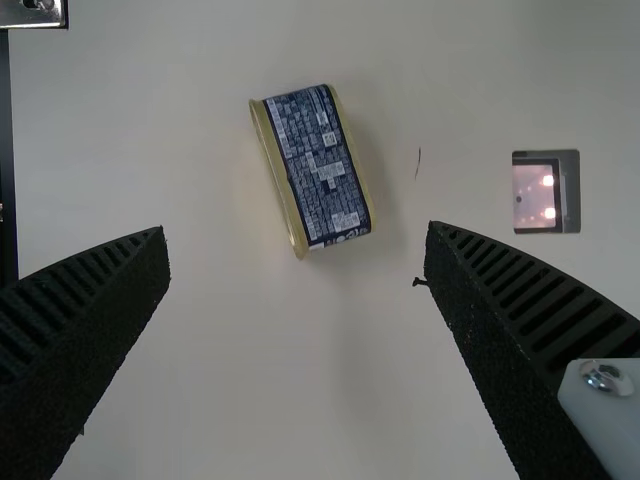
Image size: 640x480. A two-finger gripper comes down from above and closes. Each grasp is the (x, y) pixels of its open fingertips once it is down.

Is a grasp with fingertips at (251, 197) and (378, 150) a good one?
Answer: Yes

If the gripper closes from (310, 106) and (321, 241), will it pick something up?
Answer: No

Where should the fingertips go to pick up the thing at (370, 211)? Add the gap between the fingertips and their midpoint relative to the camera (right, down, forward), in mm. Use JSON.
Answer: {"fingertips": [[261, 190], [369, 158]], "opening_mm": 73, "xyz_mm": [-3, -43, 256]}

